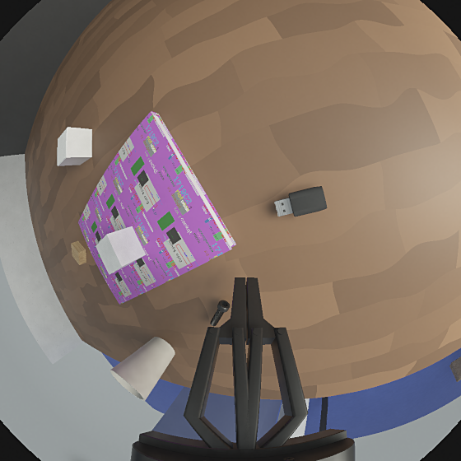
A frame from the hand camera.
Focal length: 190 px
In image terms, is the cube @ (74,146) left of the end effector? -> Yep.
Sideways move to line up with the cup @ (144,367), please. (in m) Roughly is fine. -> 0.13 m to the left, more or less.
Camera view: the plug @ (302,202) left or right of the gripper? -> right
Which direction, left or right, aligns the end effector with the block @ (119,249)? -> left
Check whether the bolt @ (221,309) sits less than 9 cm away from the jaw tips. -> Yep.
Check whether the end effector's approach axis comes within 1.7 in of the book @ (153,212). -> Nope.
